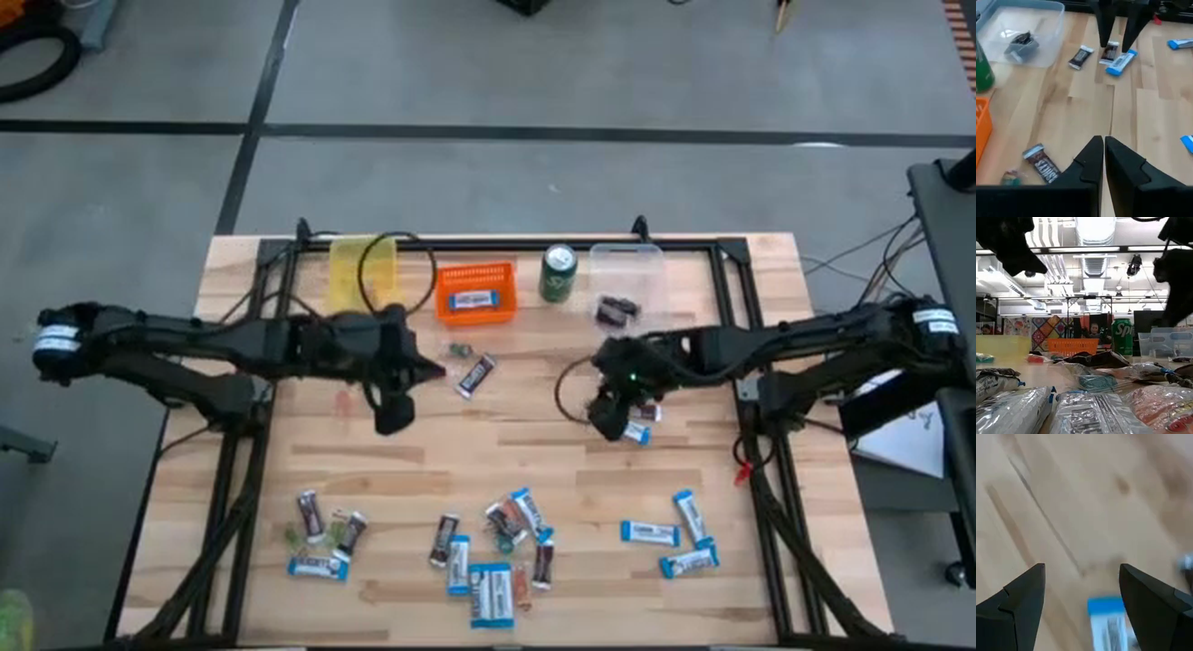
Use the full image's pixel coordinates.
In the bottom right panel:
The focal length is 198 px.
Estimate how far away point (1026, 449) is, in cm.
22.7
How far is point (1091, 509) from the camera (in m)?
0.20
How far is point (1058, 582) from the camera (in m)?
0.20
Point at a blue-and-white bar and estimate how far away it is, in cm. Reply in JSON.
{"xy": [1108, 621], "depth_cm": 16.9}
